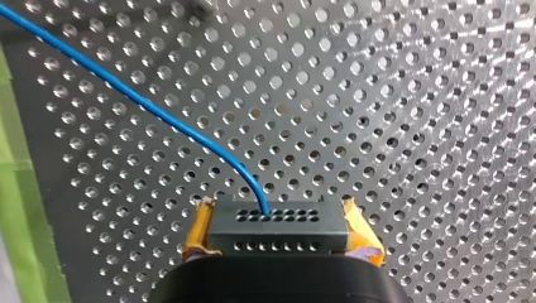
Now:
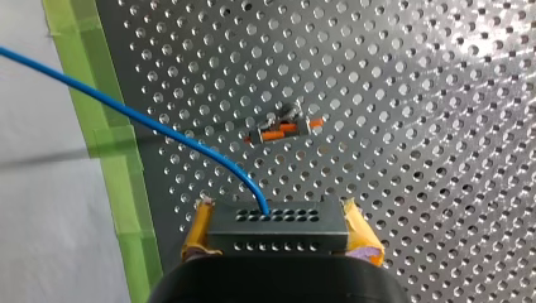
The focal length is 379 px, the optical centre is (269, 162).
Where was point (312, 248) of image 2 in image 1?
moved
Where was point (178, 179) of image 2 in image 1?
[60, 93]
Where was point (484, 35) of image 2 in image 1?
out of view
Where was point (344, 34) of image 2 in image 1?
out of view
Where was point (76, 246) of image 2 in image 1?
out of view
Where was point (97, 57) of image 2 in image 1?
out of view
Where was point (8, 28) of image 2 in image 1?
out of view
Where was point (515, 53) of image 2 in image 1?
out of view
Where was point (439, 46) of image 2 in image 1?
out of view
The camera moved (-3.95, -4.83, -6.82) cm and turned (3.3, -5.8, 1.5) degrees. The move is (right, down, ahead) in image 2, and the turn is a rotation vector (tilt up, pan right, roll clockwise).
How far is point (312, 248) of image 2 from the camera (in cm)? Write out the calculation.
Same point in image 1: it moved, so can't triangulate
Depth by eye ≈ 11.1 cm
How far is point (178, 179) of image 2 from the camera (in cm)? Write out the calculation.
Same point in image 1: (60, 93)
Lens distortion: small
With the camera's turn undone = (60, 93) rotated by (-3.3, 5.8, -1.5) degrees = (108, 123)
Disparity in x = 108 - 178 = -70 px
Pixels from centre = 108 - 269 = -161 px
Depth = (focal length · move right - pixels from centre · move ahead) / disparity = (379 · (-3.95) - (-161) · (-6.82)) / (-70) = (-1497.05 - 1098.02) / (-70) = -2595.07 / (-70) = 37.1 cm
